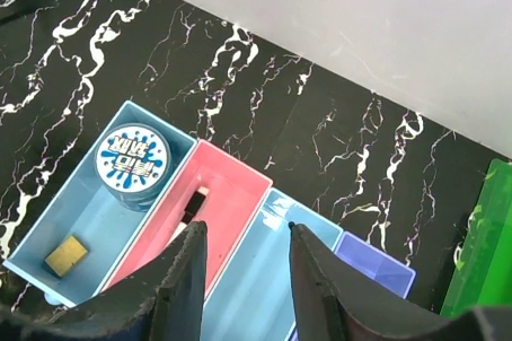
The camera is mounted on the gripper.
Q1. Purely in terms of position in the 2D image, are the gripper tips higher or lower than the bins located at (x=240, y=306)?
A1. higher

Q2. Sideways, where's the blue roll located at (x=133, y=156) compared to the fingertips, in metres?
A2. 0.096 metres left

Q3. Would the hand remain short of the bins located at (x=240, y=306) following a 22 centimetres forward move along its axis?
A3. no

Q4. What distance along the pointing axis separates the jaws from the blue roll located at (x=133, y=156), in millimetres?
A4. 171 millimetres

